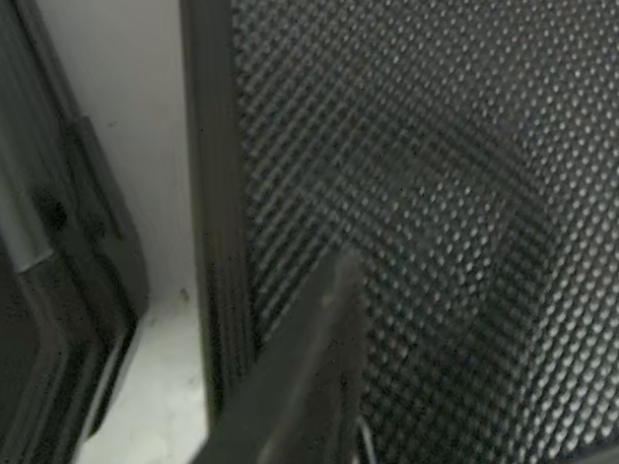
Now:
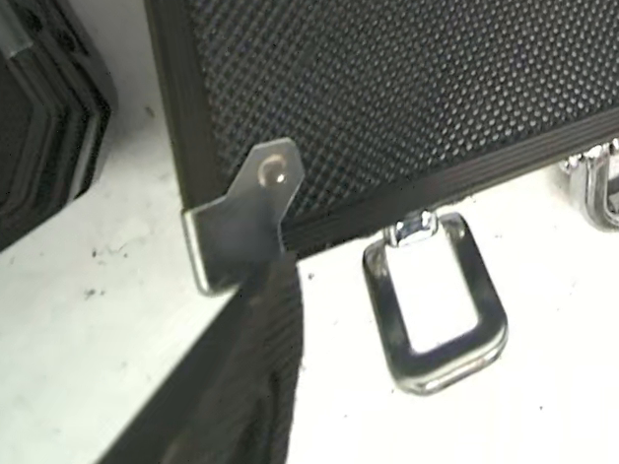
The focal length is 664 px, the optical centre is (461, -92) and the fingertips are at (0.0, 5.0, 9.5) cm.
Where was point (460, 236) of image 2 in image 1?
out of view
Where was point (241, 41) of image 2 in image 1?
[308, 274]
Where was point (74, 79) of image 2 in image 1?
[97, 290]
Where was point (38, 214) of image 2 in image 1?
out of view
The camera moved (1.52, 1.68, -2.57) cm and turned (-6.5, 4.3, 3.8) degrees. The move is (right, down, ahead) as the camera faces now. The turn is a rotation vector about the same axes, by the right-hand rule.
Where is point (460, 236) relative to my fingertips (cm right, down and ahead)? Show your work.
Match in image 1: out of view, so can't triangulate
Estimated depth ≈ 16.7 cm
Right of the camera ≈ 0.0 cm
Down from the camera ≈ 7.7 cm
Offset = (right, down, depth) - fingertips = (0.0, 7.7, 16.7) - (0.0, 5.0, 9.5) = (0.0, 2.7, 7.2) cm
Between the fingers? no
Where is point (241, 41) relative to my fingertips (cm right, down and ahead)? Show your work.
Match in image 1: (308, 274)
Lens distortion: small
With the camera's turn undone = (308, 274) rotated by (6.5, -4.3, -3.8) degrees = (286, 197)
Disparity in y = 197 - 41 = 156 px
Pixels from centre = 197 - (-92) = 289 px
Depth = (focal length * move down - pixels from centre * move ahead) / disparity = (664 * 1.68 - 289 * (-2.57)) / 156 = (1115.52 - (-742.73)) / 156 = 1858.25 / 156 = 11.9 cm
Right of the camera ≈ -3.9 cm
Down from the camera ≈ 2.2 cm
Offset = (right, down, depth) - fingertips = (-3.9, 2.2, 11.9) - (0.0, 5.0, 9.5) = (-3.9, -2.8, 2.4) cm
Between the fingers? no
